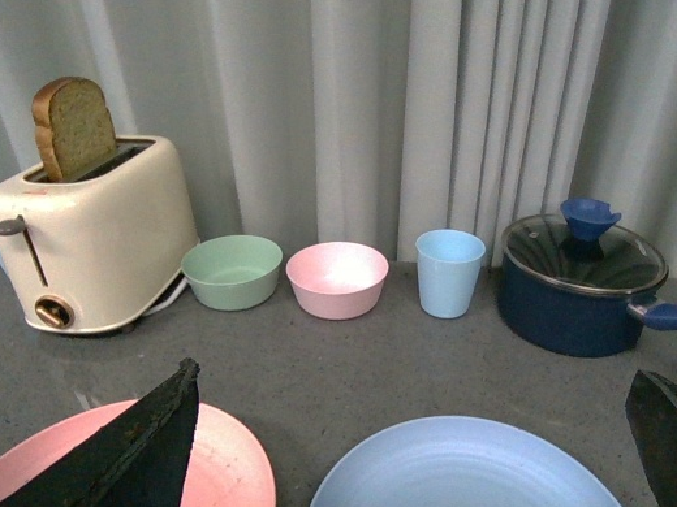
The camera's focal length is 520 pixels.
the pink plate located at (229, 469) range from camera	38.7 centimetres
camera-to-spot at (361, 170) distance	63.2 centimetres
straight-line distance the pink plate located at (229, 469) to the spot at (647, 302)	40.2 centimetres
the spot at (81, 118) depth value	57.1 centimetres
viewer distance to the spot at (647, 302)	47.3 centimetres
Euclidean distance the spot at (253, 213) to the spot at (27, 63)	31.7 centimetres
the spot at (104, 194) distance to camera	51.0 centimetres
the spot at (81, 118) → the spot at (104, 194) length	11.8 centimetres
